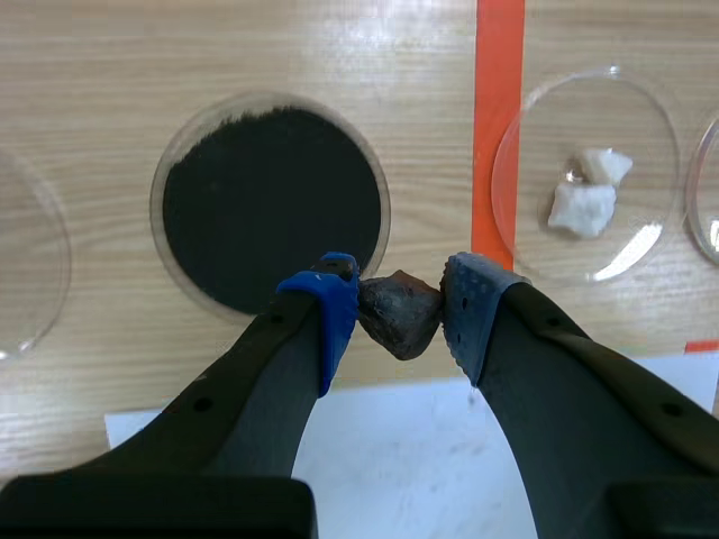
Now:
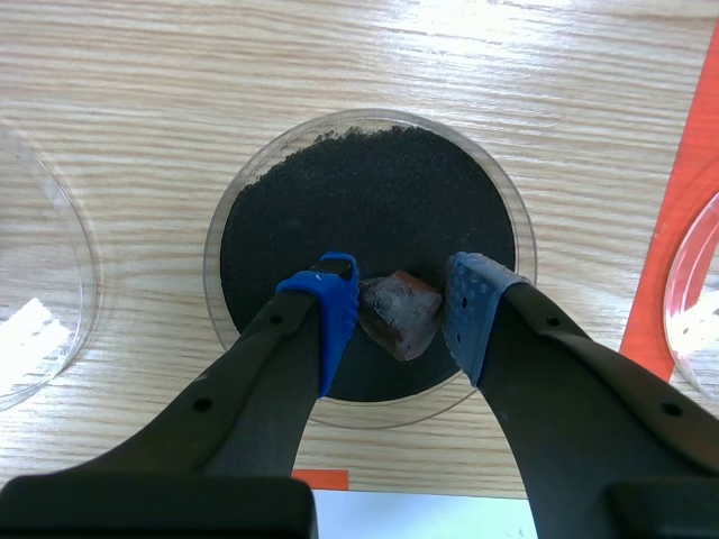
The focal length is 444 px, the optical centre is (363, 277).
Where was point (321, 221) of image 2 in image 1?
[233, 181]
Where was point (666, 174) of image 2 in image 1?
[471, 118]
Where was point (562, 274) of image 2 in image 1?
[415, 199]
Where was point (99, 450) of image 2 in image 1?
[86, 391]
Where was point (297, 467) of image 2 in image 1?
hidden
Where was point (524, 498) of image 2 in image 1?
[428, 380]
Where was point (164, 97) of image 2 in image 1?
[106, 106]
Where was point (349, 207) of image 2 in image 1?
[252, 168]
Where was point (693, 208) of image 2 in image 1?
[496, 139]
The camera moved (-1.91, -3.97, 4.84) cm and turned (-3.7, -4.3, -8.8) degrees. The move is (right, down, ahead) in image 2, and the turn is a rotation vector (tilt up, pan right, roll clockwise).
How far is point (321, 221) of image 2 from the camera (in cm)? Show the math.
Same point in image 1: (233, 181)
Lens distortion: small
With the camera's turn undone = (233, 181) rotated by (3.7, 4.3, 8.8) degrees = (285, 136)
Shift in y = 136 - 221 = -85 px
Pixels from centre = 136 - 277 = -141 px
Depth = (focal length * move down - pixels from centre * move ahead) / shift = (444 * (-3.97) - (-141) * 4.84) / (-85) = (-1762.68 - (-682.44)) / (-85) = -1080.24 / (-85) = 12.7 cm
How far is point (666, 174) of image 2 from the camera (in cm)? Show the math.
Same point in image 1: (471, 118)
Lens distortion: small
With the camera's turn undone = (471, 118) rotated by (3.7, 4.3, 8.8) degrees = (537, 103)
Shift in x = 537 - 666 = -129 px
Pixels from centre = 537 - 363 = 174 px
Depth = (focal length * move right - pixels from centre * move ahead) / shift = (444 * (-1.91) - 174 * 4.84) / (-129) = (-848.04 - 842.16) / (-129) = -1690.2 / (-129) = 13.1 cm
